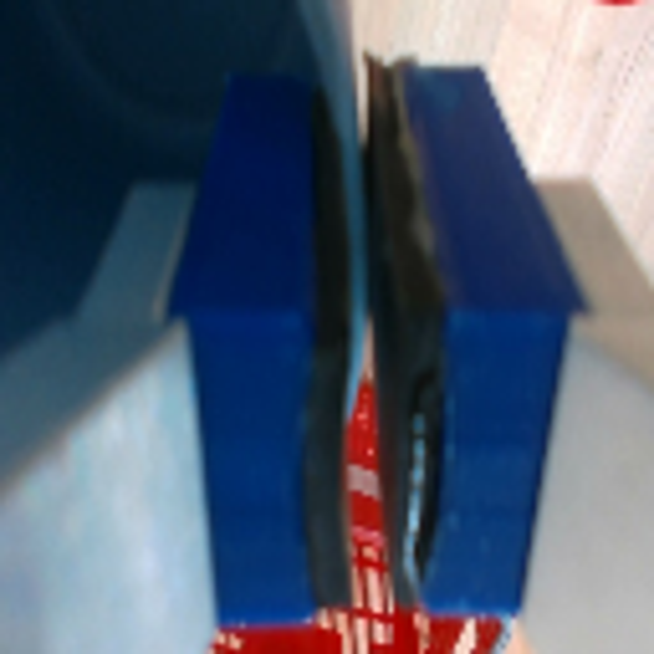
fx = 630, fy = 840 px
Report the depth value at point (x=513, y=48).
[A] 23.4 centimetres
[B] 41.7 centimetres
B
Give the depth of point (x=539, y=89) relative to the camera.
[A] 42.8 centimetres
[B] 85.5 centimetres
A
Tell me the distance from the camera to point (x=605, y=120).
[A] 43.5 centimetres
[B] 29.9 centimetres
A
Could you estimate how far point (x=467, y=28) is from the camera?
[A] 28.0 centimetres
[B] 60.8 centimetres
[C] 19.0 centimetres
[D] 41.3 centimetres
D
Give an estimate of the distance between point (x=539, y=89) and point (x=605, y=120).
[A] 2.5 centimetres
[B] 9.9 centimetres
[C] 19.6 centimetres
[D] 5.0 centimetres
D
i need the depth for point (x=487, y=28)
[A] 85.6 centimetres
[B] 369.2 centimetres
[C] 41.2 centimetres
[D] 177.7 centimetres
C
